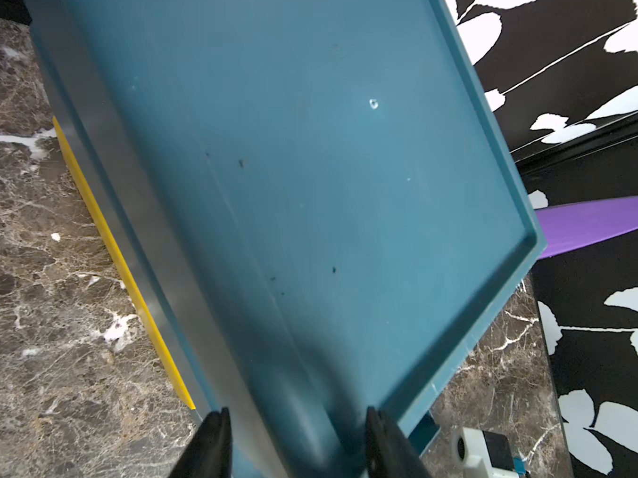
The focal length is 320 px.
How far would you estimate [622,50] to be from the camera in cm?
42.6

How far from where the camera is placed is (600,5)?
35.6cm

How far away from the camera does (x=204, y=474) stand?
0.07 meters

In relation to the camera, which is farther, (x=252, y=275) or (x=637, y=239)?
(x=637, y=239)

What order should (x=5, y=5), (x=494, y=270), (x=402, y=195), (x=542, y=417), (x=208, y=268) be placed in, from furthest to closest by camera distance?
(x=542, y=417) > (x=5, y=5) > (x=494, y=270) > (x=402, y=195) > (x=208, y=268)

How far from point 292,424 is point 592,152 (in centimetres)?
80.4

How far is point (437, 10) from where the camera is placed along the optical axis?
177mm

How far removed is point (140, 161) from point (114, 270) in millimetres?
214

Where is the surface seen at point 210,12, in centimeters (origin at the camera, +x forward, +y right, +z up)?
(10.0, -3.5, 6.7)

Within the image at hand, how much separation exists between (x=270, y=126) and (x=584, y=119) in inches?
27.44

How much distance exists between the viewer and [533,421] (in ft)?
1.79

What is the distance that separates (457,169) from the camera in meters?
0.16

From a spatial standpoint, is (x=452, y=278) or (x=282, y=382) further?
(x=452, y=278)

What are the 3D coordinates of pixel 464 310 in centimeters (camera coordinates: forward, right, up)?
(14.1, 6.3, -2.9)

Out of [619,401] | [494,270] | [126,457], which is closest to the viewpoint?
[494,270]

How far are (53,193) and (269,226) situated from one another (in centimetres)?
25.2

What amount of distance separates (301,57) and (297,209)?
5.6 cm

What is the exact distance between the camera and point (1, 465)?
0.651 feet

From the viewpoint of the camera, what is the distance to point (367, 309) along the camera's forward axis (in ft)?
0.36

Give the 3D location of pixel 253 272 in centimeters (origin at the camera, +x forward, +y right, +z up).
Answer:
(8.9, -1.9, -0.9)

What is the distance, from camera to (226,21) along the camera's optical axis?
10.3 cm

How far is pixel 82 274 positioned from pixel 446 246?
268 mm

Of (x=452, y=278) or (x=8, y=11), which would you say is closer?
(x=452, y=278)
